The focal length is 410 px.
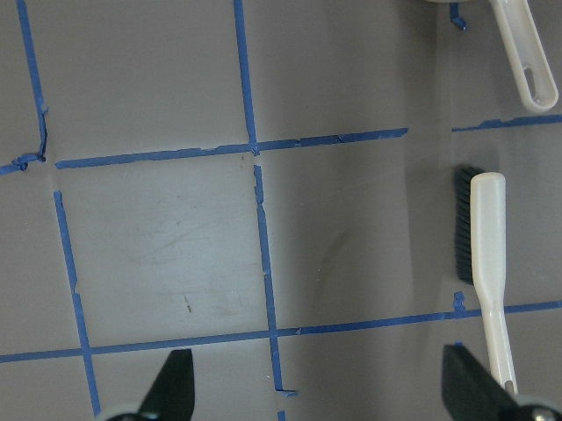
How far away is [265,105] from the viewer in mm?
477

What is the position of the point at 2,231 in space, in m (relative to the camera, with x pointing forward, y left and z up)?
(0.493, 0.341, -0.024)

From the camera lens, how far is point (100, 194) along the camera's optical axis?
0.489 m

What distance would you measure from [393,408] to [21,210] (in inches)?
21.14

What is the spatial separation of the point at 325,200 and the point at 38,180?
0.344 meters

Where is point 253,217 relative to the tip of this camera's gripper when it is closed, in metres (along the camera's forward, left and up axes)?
(0.338, 0.049, 0.050)

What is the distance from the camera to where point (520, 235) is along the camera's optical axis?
1.675 feet

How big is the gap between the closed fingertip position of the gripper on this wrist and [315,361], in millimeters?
398

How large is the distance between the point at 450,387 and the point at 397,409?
0.467m

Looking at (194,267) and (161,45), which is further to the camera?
(194,267)

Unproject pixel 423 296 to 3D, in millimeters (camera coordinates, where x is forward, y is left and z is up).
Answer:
(521, -179, -107)

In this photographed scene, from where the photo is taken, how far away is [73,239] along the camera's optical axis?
497mm

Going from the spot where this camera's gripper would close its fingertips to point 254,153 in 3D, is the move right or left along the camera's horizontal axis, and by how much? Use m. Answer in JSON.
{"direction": "left", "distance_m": 0.047}

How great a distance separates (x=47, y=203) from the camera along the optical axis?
0.489 metres

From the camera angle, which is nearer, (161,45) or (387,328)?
(161,45)

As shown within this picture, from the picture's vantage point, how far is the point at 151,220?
0.496 meters

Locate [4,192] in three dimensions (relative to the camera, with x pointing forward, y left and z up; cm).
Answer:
(48.5, 33.3, 2.3)

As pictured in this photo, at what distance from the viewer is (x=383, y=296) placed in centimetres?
52.0

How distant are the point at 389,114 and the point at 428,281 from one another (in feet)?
0.709

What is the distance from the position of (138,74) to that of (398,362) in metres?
0.481

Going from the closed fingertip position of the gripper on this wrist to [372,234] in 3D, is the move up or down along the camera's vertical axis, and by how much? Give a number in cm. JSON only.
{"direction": "up", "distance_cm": 2.9}

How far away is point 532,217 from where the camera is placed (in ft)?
1.663

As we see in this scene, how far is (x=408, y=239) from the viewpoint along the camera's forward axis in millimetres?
508

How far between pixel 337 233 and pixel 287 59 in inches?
8.49
